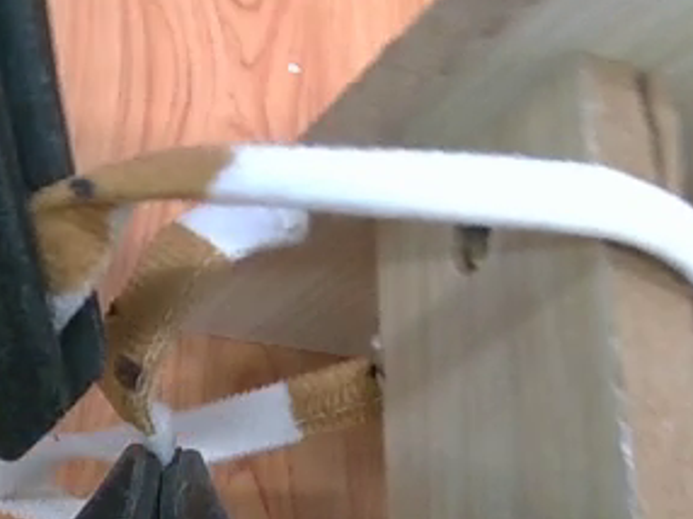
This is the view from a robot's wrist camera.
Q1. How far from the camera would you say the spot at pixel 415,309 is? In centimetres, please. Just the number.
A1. 14.0

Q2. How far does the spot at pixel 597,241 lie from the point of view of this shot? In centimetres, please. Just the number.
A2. 11.1

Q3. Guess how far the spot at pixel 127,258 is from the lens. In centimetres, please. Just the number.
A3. 21.5

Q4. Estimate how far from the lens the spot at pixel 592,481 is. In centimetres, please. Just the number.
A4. 10.4

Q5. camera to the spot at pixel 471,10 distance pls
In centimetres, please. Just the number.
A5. 12.0

